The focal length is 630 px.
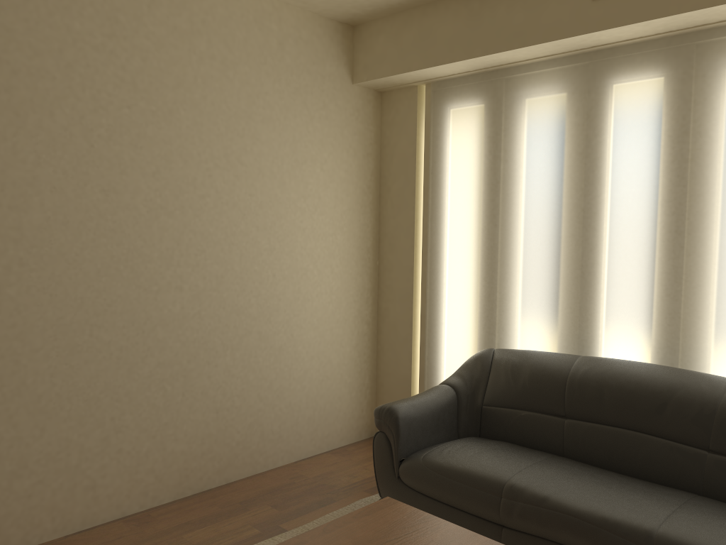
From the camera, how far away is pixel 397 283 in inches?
182

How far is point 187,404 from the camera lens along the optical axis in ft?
12.0

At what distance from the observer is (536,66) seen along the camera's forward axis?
3756mm

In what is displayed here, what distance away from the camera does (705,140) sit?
3131 millimetres

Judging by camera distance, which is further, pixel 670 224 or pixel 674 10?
pixel 670 224

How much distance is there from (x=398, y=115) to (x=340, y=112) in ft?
1.46

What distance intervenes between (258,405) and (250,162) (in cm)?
153

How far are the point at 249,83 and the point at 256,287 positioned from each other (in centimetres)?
125

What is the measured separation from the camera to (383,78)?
426cm

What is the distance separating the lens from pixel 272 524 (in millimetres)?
3352

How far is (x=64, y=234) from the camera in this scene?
3.11 meters

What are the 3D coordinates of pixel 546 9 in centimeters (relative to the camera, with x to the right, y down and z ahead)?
(99, -142, 339)

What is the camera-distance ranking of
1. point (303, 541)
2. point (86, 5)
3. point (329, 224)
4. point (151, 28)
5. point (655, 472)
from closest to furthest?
point (303, 541), point (655, 472), point (86, 5), point (151, 28), point (329, 224)

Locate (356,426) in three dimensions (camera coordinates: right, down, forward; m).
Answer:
(-0.05, 1.15, 4.68)

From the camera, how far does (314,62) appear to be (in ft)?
13.7

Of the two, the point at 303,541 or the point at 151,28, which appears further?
the point at 151,28

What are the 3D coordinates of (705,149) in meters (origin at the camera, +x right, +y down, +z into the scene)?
(1.70, -0.61, 3.13)

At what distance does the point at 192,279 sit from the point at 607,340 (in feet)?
7.81

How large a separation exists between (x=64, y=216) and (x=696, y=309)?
3.20 meters

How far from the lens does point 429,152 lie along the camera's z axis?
171 inches

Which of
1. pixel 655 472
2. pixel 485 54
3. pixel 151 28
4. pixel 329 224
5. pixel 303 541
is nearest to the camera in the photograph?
pixel 303 541

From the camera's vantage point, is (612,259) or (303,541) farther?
(612,259)

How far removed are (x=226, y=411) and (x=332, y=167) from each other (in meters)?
1.77
